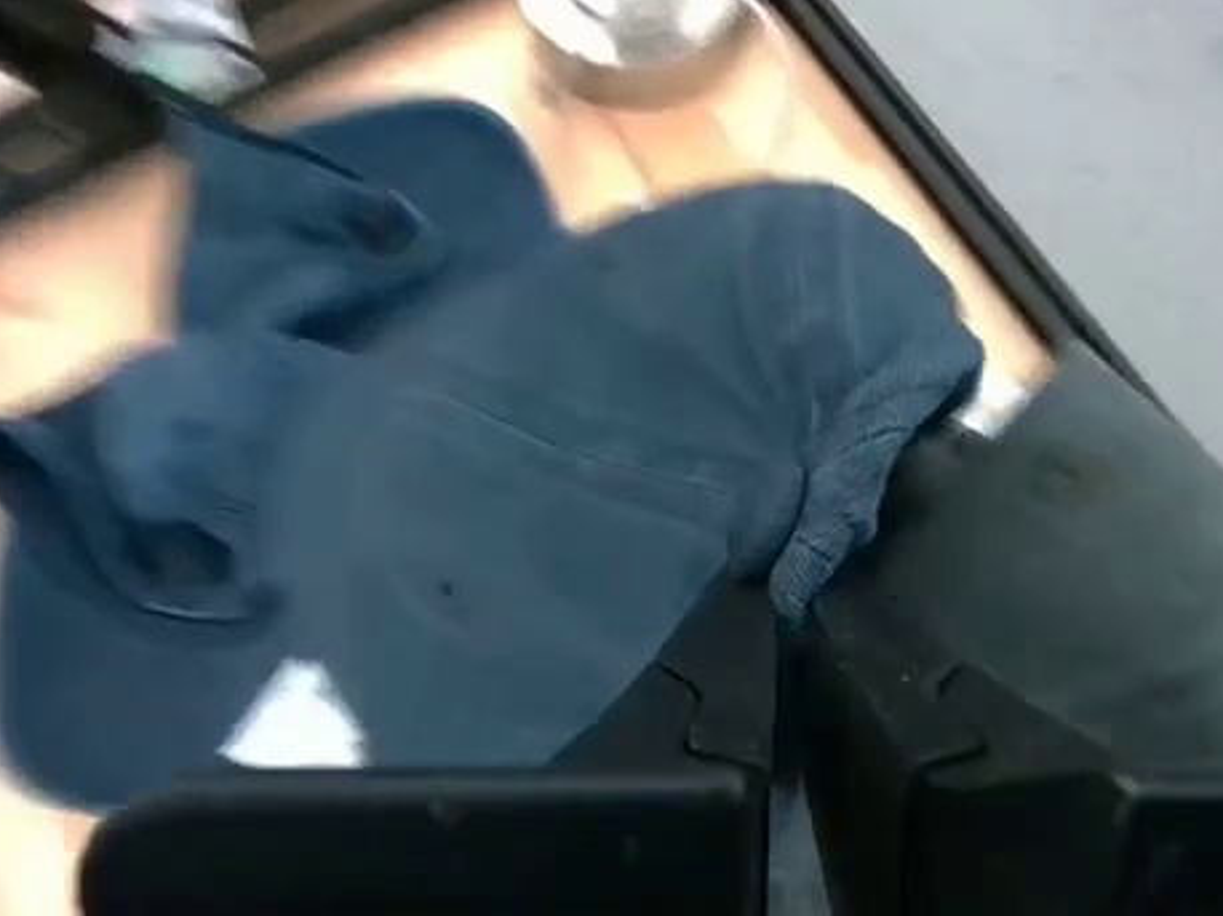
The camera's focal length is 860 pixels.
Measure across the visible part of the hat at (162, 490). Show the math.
Physical size ≈ 35.4 cm
Endpoints: (0, 747), (409, 102)
Size in the image = √((409 − 0)² + (747 − 102)²) = 764 px
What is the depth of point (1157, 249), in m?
1.346
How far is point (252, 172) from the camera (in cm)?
44.5
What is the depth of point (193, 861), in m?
0.035
